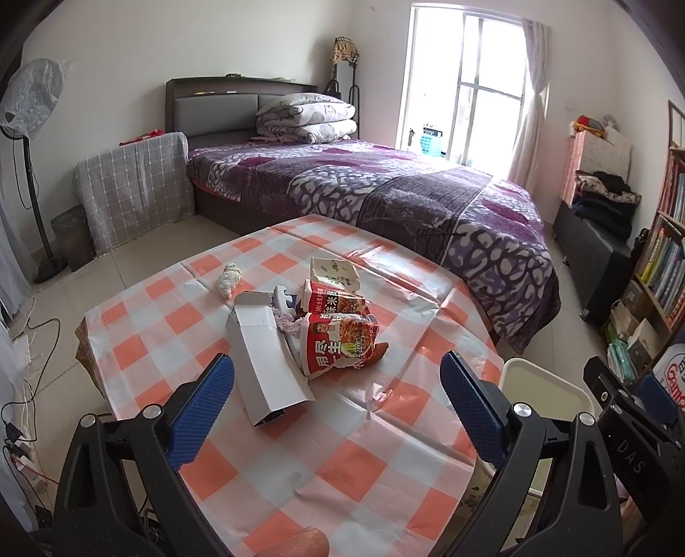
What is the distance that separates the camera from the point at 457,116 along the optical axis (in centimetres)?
202.0

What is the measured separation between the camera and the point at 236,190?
1003 millimetres

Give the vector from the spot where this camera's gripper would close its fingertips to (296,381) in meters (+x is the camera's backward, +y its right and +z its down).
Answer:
(-0.137, -0.044, 0.069)

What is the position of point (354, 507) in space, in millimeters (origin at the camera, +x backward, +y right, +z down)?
(-190, 17, 220)

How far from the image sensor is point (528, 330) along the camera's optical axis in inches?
20.34

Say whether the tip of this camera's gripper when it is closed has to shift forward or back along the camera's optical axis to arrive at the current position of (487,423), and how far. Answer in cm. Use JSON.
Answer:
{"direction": "back", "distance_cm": 6.3}

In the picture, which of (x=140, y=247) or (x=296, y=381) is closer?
(x=296, y=381)

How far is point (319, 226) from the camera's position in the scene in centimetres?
67.6

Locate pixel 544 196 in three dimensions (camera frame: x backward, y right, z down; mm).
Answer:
(-1761, 1896, -794)

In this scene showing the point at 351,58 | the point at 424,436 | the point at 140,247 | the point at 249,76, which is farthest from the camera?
the point at 351,58

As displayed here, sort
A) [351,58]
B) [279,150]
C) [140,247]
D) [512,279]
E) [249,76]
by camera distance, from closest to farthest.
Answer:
[512,279] < [140,247] < [279,150] < [249,76] < [351,58]

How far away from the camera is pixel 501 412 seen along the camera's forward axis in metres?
0.066

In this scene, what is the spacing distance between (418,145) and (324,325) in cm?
289.9

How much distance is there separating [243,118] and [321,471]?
2.158 m

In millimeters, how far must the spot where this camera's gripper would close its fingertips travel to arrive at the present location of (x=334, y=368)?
217

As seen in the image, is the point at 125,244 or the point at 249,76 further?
the point at 249,76

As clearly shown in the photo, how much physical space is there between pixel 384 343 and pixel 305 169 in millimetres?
754

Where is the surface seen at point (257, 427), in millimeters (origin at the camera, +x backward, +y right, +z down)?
(-254, -90, 161)

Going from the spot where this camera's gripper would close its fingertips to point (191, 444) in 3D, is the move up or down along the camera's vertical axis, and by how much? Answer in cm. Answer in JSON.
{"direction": "down", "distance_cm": 2.0}

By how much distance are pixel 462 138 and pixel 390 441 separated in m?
2.727

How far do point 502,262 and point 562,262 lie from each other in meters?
1.482

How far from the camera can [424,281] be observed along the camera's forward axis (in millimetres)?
508

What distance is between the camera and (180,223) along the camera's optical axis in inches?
50.24

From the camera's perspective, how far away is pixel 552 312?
50.3 centimetres

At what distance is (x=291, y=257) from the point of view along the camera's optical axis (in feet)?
1.783

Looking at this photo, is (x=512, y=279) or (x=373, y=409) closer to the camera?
(x=373, y=409)

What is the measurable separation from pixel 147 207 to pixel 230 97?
1.051 meters
